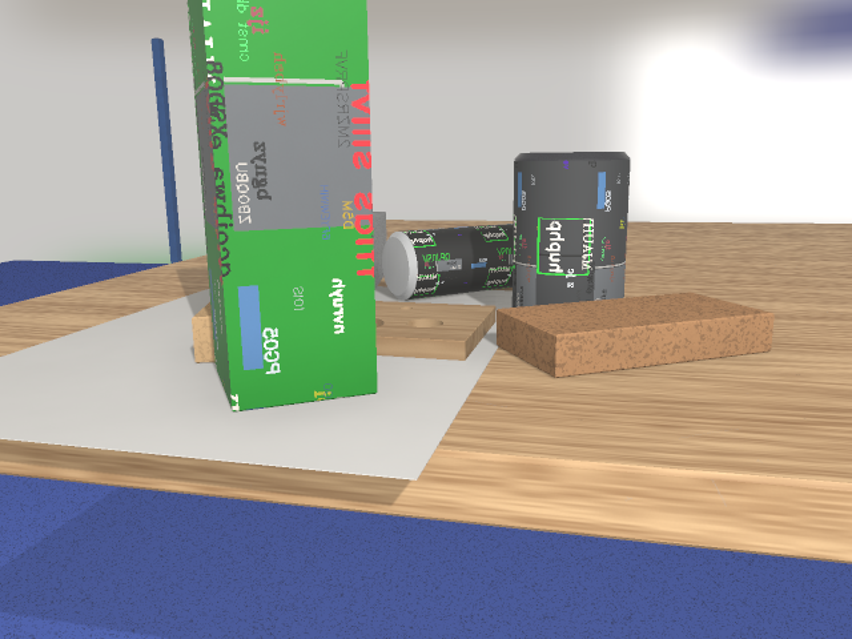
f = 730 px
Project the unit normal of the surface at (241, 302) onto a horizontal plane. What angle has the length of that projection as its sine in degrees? 90 deg.
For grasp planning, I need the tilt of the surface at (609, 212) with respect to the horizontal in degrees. 90 deg.
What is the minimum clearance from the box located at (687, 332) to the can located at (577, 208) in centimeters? 1.4 cm.
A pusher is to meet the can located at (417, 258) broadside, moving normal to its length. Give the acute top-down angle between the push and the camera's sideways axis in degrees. 60 deg.
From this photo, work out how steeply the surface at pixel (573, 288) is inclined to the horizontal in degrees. 90 deg.
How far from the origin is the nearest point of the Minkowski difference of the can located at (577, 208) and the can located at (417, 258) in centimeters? 5.6 cm.
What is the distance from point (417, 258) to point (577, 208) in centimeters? 13.8 cm.
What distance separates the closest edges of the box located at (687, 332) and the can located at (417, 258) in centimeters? 13.1 cm.
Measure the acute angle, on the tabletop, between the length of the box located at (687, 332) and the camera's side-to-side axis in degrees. 19 deg.
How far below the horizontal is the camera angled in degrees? 13 deg.
